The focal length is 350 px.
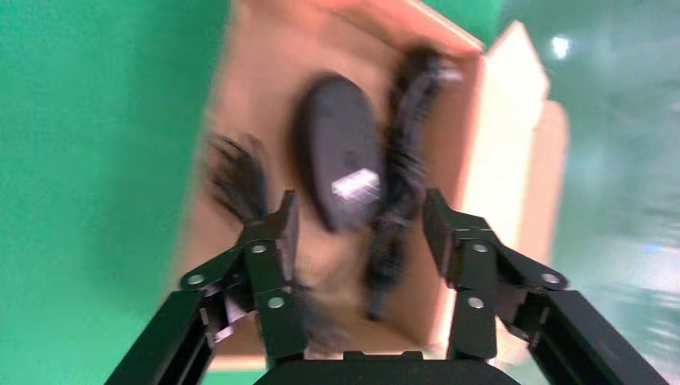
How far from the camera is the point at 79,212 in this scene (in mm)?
183

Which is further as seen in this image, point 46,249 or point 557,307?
point 46,249

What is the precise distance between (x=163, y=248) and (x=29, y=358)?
0.078m

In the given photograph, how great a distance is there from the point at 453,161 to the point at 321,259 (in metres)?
0.129

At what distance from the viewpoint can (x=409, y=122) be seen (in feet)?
0.924

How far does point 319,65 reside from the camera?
0.253 meters

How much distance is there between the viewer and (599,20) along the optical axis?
1.606 ft

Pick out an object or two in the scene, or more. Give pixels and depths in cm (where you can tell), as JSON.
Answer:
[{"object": "black mouse", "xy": [337, 156], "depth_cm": 24.0}, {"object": "thin black wire", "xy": [236, 172]}, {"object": "coiled power cord", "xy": [401, 160]}]

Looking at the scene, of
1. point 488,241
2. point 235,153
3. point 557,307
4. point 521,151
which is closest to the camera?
point 557,307

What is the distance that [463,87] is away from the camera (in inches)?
11.06

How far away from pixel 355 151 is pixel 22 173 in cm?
18.6

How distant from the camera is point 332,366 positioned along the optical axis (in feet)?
0.233

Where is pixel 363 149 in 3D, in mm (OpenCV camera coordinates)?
(16, -34, 255)

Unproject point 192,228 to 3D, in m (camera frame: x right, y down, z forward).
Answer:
(-0.091, 0.020, 0.211)

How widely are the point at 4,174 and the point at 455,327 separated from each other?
213 mm

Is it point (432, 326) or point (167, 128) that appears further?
point (432, 326)

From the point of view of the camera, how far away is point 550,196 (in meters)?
0.422

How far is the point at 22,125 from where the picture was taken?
17.1 cm
